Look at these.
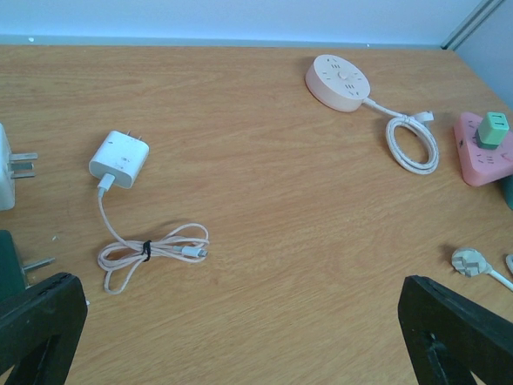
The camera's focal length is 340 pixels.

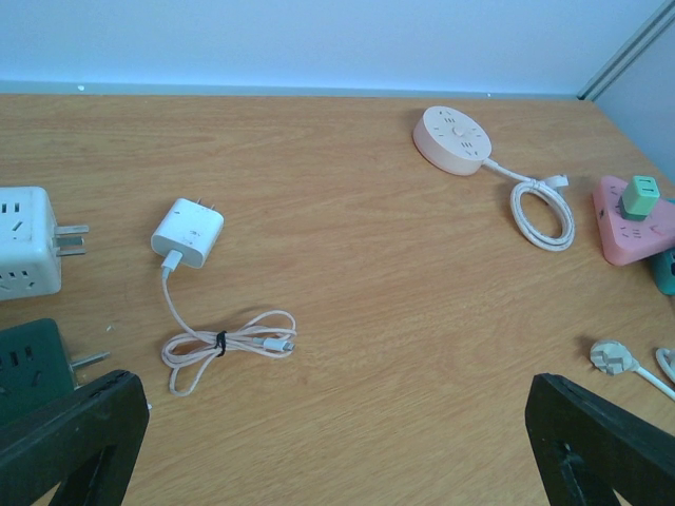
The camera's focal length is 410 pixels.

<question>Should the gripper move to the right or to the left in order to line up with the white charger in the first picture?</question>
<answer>left</answer>
